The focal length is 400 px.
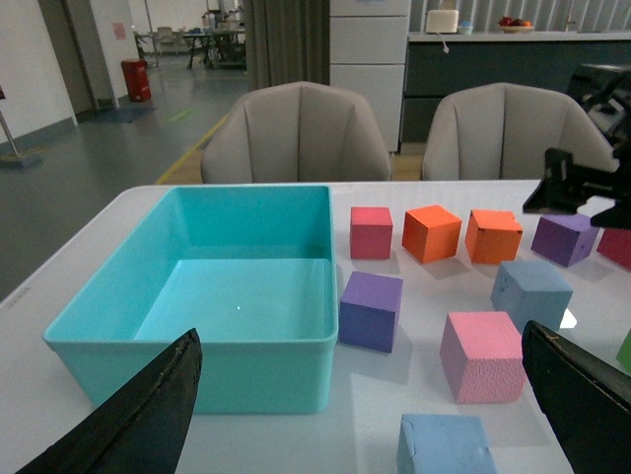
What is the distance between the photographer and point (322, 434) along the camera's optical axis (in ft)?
1.120

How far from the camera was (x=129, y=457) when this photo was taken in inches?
2.69

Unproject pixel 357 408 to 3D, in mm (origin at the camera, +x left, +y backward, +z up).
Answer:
(-39, -364, -153)

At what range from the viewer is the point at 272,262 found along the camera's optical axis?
577 mm

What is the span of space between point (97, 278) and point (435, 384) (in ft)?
1.133

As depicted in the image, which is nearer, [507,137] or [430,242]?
[430,242]

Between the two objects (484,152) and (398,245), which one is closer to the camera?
(398,245)

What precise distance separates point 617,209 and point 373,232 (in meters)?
0.277

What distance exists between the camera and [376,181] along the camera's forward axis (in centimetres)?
93.4

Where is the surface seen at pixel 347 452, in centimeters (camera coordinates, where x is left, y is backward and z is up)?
(-2.7, -32.7, -17.5)

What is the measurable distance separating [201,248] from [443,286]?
1.173ft

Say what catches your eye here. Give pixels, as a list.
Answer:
- turquoise bin (258, 375)

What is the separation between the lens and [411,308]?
1.600 feet

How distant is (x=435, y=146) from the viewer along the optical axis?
95.2 cm

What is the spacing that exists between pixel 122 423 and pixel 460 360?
1.091ft

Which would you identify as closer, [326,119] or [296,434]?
[296,434]

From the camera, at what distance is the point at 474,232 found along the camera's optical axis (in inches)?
21.94

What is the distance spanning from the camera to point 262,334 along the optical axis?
1.470 feet
